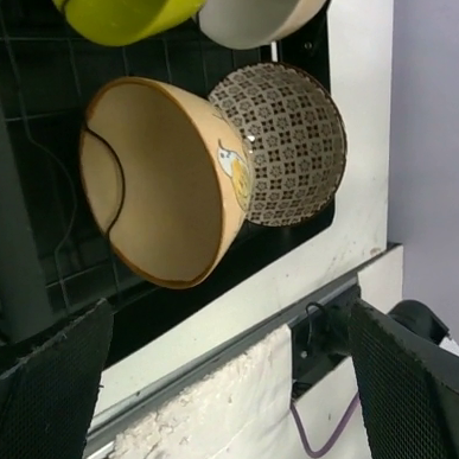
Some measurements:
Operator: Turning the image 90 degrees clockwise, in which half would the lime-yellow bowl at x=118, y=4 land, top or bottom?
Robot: Top
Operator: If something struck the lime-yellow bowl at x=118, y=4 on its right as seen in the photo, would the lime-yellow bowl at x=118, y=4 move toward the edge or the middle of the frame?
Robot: The edge
